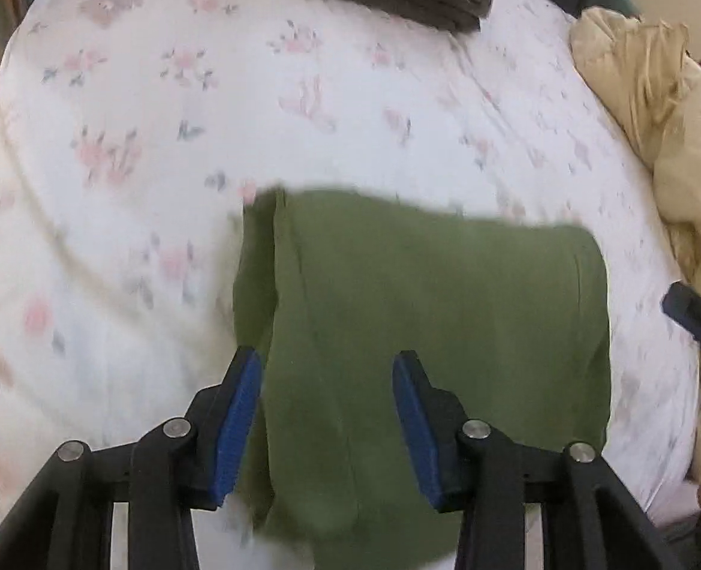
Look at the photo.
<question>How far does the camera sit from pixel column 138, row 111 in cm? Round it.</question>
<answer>20</answer>
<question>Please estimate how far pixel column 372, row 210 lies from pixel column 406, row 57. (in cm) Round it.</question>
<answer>25</answer>
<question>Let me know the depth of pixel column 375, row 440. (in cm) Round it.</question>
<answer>17</answer>
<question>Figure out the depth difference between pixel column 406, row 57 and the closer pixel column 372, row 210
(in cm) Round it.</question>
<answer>14</answer>
